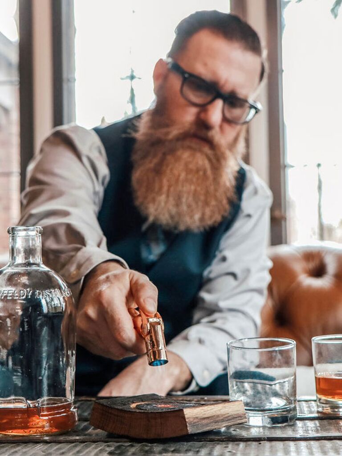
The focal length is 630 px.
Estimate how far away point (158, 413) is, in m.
0.521
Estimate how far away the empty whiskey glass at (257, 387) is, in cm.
58.0
